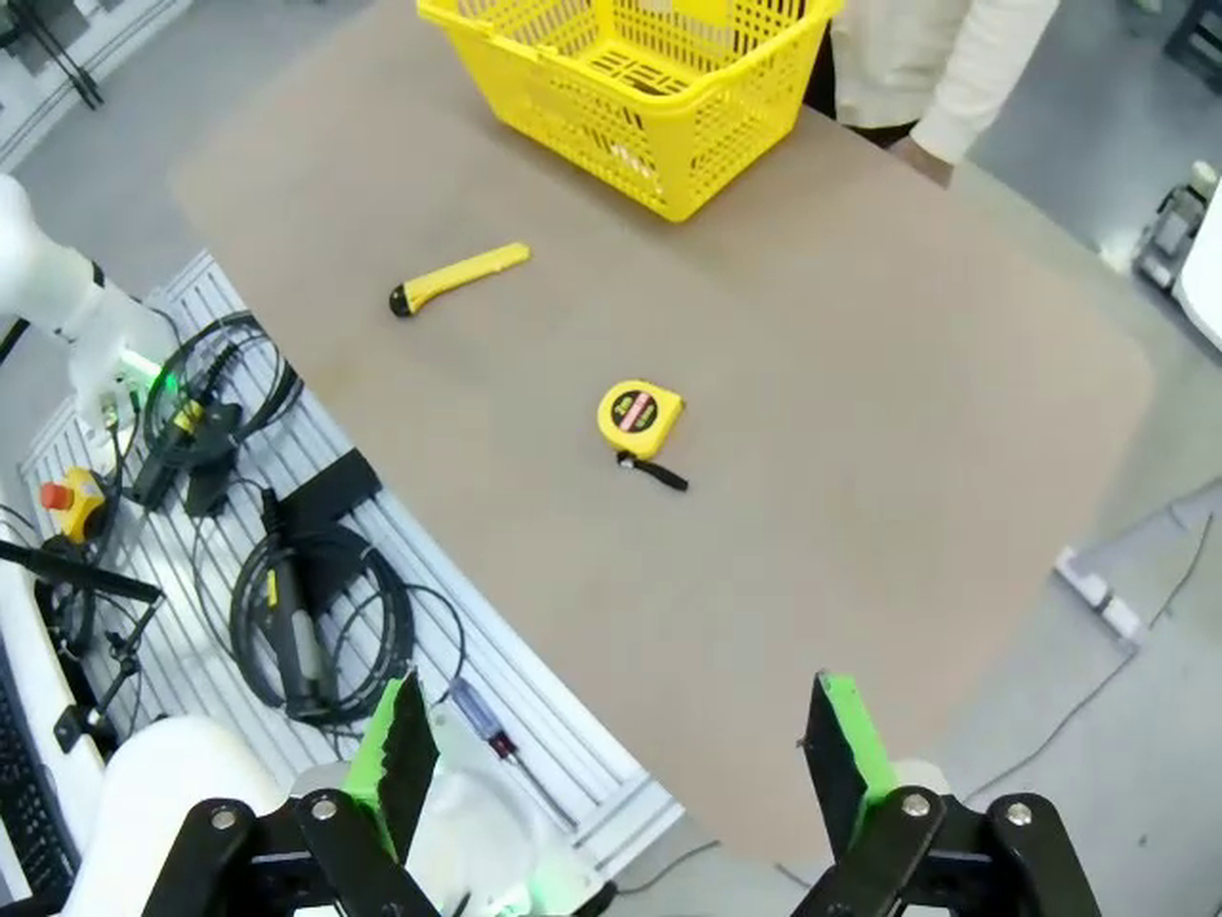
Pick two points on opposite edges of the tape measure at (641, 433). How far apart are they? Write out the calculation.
True span: about 7.6 cm
Opposite edges: (638, 380), (644, 471)
Span in the image = sqrt((644 - 638)^2 + (471 - 380)^2) = 91 px
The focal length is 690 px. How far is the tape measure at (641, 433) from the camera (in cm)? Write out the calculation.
Distance = focal length * true span / span in the image = 690 * 7.6 / 91 = 57.6 cm
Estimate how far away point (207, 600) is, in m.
0.74
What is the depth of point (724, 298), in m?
0.60
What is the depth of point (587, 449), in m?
0.57
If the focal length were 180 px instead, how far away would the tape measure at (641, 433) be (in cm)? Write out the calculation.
Distance = focal length * true span / span in the image = 180 * 7.6 / 91 = 15.0 cm
